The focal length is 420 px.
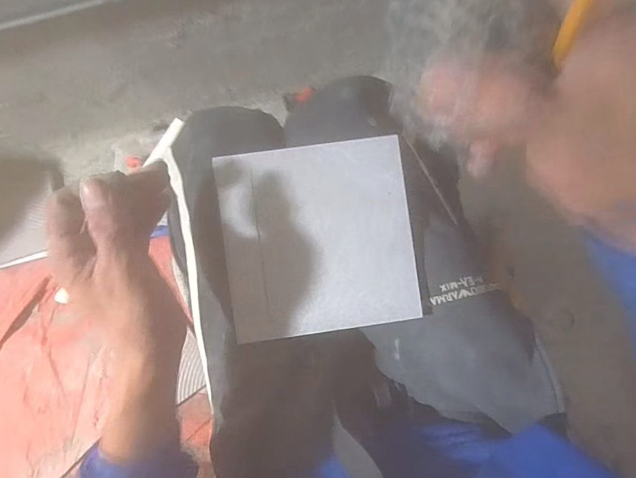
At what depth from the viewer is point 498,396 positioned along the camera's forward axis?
13.50 inches

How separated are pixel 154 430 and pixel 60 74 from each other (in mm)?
545

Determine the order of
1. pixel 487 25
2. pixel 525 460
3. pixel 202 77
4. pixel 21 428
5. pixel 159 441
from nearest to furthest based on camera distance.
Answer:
pixel 487 25 → pixel 159 441 → pixel 525 460 → pixel 202 77 → pixel 21 428

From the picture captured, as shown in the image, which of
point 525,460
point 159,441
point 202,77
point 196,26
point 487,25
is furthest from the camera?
point 202,77

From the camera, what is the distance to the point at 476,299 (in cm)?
35.2

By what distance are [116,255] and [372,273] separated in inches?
7.30

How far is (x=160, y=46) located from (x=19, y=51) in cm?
17.0

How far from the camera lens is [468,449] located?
0.352 metres

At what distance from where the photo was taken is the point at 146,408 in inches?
10.61

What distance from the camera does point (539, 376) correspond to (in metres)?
0.345

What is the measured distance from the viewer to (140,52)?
1.962ft

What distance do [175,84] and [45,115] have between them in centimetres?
21.2

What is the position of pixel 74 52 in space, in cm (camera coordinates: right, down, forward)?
(-32.4, -24.8, 56.6)

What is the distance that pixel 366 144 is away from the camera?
0.337 metres

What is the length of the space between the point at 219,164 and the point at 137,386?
16.8 centimetres

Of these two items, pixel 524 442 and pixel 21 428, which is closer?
pixel 524 442

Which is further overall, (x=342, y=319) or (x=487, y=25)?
(x=342, y=319)

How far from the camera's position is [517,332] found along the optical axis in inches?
14.33

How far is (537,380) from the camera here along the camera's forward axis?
13.50 inches

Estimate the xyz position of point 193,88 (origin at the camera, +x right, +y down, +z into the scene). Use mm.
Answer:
(-209, -252, 713)

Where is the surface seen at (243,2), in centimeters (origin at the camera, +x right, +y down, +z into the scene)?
(-9.6, -30.5, 54.8)

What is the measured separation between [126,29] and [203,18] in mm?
97

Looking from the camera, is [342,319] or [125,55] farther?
[125,55]
